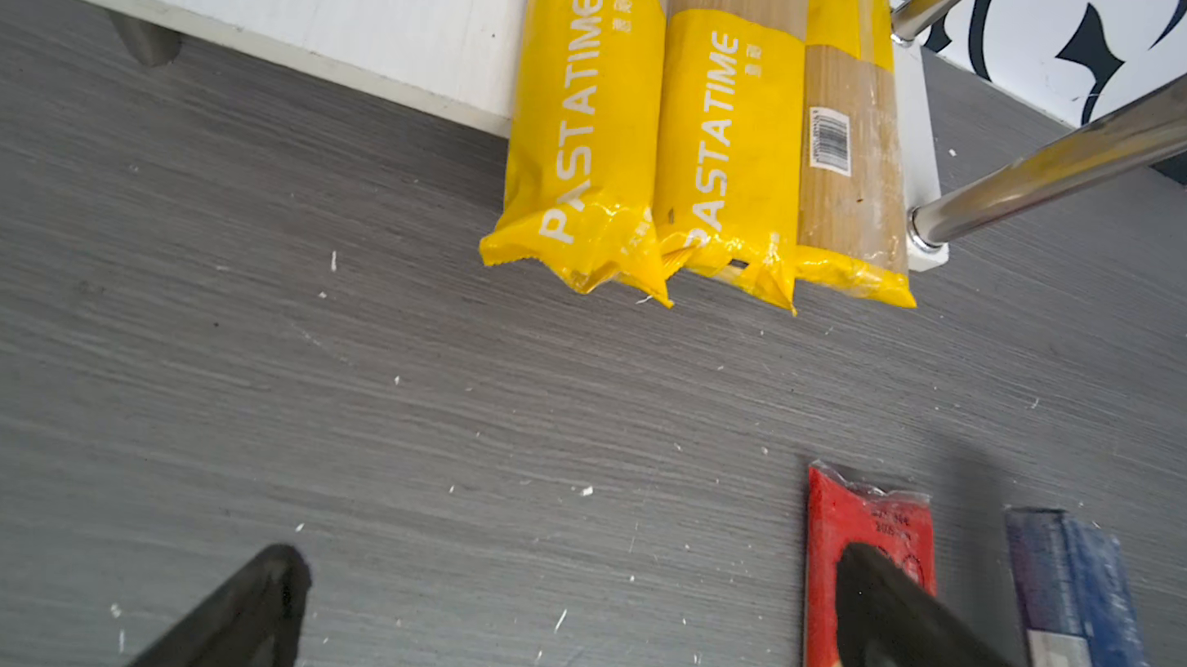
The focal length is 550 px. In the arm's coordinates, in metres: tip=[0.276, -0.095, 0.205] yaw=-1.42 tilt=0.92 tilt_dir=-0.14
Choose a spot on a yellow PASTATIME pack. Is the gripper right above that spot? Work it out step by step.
Yellow PASTATIME pack: at (588, 88)
Spot straight below the gripper: (416, 539)
Gap right in the image: about 0.047 m
Gap up in the image: about 0.176 m
Image right, in the arm's axes = (cos(yaw), sin(yaw)) = (cos(-1.42), sin(-1.42)) = (0.150, -0.989)
Image up, in the arm's axes = (-sin(yaw), cos(yaw)) = (0.989, 0.150)
Move = gap right * image right + gap up * image up = 0.047 * (0.150, -0.989) + 0.176 * (0.989, 0.150) = (0.181, -0.020) m
Goal = tip + move = (0.276, -0.095) + (0.181, -0.020) = (0.457, -0.115) m
Length of the move = sqrt(0.181^2 + (-0.020)^2) = 0.182 m
Lined up (within 0.02 m)? 0.182 >= 0.02, so no
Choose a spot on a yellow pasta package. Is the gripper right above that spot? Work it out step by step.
Yellow pasta package: at (730, 135)
Spot straight below the gripper: (416, 539)
Gap right in the image: about 0.130 m
Gap up in the image: about 0.179 m
Image right, in the arm's axes = (cos(yaw), sin(yaw)) = (cos(-1.42), sin(-1.42)) = (0.150, -0.989)
Image up, in the arm's axes = (-sin(yaw), cos(yaw)) = (0.989, 0.150)
Move = gap right * image right + gap up * image up = 0.130 * (0.150, -0.989) + 0.179 * (0.989, 0.150) = (0.197, -0.102) m
Goal = tip + move = (0.276, -0.095) + (0.197, -0.102) = (0.473, -0.197) m
Length of the move = sqrt(0.197^2 + (-0.102)^2) = 0.222 m
Lined up (within 0.02 m)? 0.222 >= 0.02, so no
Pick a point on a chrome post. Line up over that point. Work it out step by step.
Chrome post: at (964, 211)
Spot straight below the gripper: (416, 539)
Gap right in the image: about 0.291 m
Gap up in the image: about 0.164 m
Image right, in the arm's axes = (cos(yaw), sin(yaw)) = (cos(-1.42), sin(-1.42)) = (0.150, -0.989)
Image up, in the arm's axes = (-sin(yaw), cos(yaw)) = (0.989, 0.150)
Move = gap right * image right + gap up * image up = 0.291 * (0.150, -0.989) + 0.164 * (0.989, 0.150) = (0.206, -0.263) m
Goal = tip + move = (0.276, -0.095) + (0.206, -0.263) = (0.482, -0.358) m
Length of the move = sqrt(0.206^2 + (-0.263)^2) = 0.334 m
Already lined up (within 0.02 m)? 0.334 >= 0.02, so no
